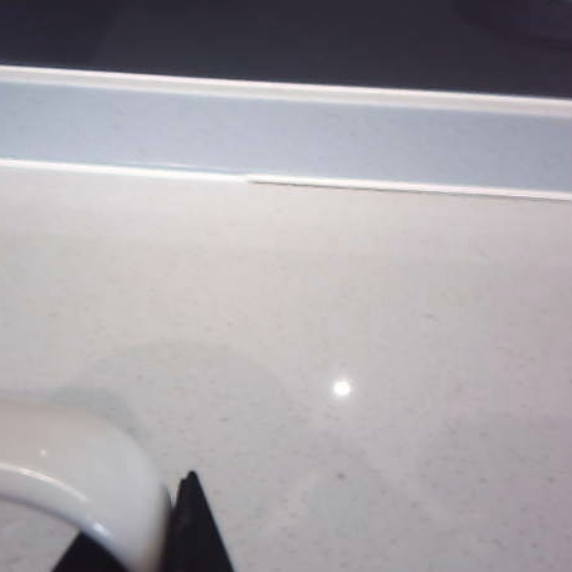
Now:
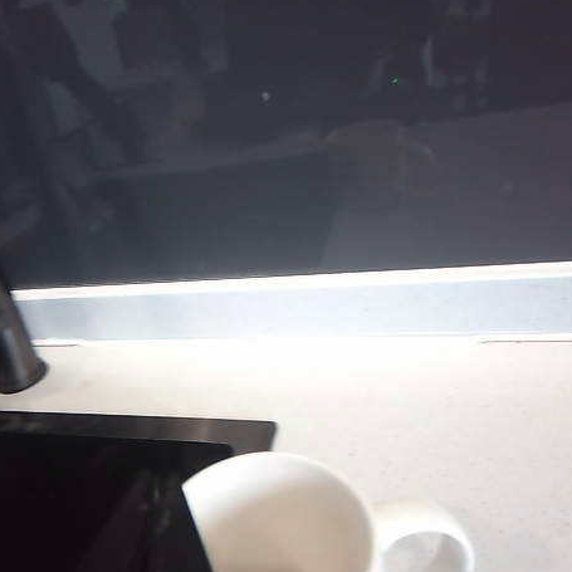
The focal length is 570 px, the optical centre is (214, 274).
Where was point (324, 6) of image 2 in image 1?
out of view
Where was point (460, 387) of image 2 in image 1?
[217, 235]
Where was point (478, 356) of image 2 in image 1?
[246, 199]
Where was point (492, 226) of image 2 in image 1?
[286, 24]
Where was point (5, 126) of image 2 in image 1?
out of view
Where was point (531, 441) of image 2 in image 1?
[284, 304]
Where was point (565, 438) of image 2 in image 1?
[324, 301]
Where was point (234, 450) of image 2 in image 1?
out of view
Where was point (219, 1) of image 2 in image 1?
out of view
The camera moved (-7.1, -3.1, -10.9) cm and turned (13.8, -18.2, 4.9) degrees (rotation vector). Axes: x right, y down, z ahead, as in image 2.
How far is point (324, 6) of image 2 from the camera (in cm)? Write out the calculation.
Match in image 1: out of view, so can't triangulate
Depth by eye ≈ 37.3 cm
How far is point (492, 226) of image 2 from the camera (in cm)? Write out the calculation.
Match in image 1: (286, 24)
Lens distortion: small
With the camera's turn undone = (286, 24) rotated by (-13.8, 18.2, -4.9) degrees = (454, 148)
Disparity in y = 148 - 226 = -78 px
Pixels from centre = 148 - 274 = -126 px
Depth = (focal length · move down - pixels from centre · move ahead) / disparity = (570 · (-3.1) - (-126) · (-10.9)) / (-78) = (-1767 - 1373.4) / (-78) = -3140.4 / (-78) = 40.3 cm
